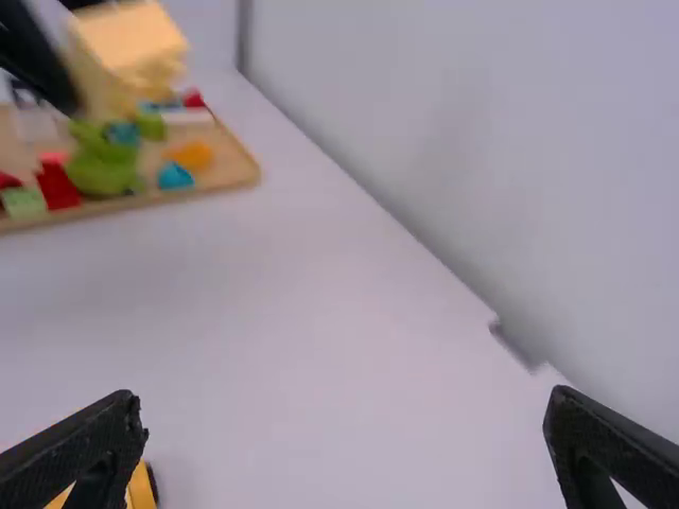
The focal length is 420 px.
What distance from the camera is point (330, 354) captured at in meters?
0.397

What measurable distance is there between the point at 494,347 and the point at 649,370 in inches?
5.49

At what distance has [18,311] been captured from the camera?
1.186 feet

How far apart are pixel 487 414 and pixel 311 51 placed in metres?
0.588

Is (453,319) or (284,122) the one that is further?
(284,122)

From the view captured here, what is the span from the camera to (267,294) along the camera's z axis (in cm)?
43.5

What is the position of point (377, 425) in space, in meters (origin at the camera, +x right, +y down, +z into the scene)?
(0.031, 0.142, 0.355)

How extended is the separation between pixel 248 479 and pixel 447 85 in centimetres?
45.4

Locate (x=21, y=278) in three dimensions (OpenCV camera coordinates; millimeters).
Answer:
(-299, 18, 386)

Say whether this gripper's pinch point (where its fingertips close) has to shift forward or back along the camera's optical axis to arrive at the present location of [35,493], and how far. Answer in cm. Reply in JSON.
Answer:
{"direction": "back", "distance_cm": 3.0}

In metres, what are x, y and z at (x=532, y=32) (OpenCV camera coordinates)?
(0.183, -0.218, 0.394)

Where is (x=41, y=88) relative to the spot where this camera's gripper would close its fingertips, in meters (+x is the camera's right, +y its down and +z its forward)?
(-0.109, -0.097, 0.055)

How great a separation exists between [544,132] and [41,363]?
49.8 cm

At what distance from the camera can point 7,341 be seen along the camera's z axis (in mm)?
340

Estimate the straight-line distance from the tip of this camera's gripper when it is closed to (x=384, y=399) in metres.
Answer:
0.297

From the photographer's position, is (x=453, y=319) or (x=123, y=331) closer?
(x=123, y=331)

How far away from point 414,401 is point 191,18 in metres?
0.736

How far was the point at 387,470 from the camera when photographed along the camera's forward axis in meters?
0.329

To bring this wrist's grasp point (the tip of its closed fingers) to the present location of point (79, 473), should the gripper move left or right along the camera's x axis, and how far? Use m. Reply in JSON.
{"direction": "left", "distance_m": 0.048}

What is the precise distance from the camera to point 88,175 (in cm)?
45.3

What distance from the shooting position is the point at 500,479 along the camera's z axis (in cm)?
34.2

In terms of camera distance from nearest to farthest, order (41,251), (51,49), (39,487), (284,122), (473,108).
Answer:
(39,487)
(51,49)
(41,251)
(473,108)
(284,122)

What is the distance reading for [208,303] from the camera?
1.345ft

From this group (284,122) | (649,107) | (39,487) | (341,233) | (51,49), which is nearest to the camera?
(39,487)

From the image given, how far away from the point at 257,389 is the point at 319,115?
495 mm

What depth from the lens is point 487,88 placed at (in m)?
0.447

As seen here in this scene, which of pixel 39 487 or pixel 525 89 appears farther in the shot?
pixel 525 89
